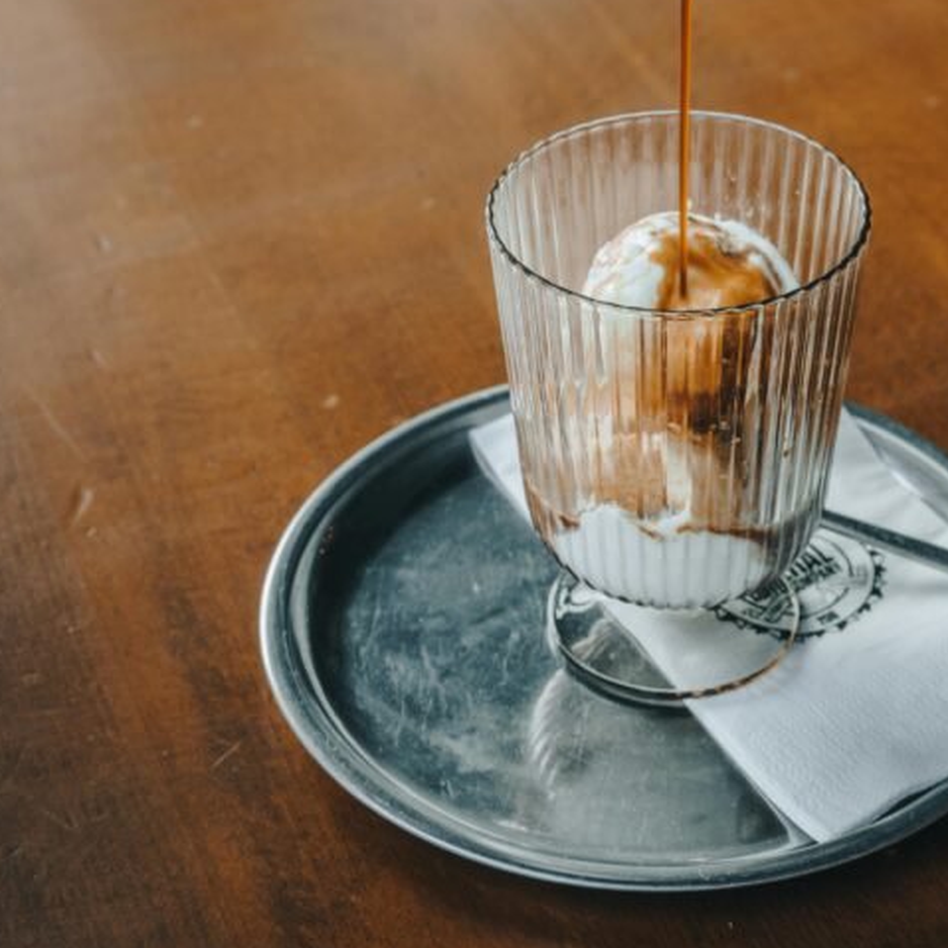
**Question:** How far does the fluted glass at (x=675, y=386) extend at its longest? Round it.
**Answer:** 11 cm

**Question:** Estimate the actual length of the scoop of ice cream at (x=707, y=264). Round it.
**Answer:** 4 cm

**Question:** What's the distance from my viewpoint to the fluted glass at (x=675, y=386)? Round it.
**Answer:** 67 cm

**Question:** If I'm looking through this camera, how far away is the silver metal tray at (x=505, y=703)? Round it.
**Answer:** 71 cm

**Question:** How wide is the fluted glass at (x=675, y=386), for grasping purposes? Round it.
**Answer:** 7 cm

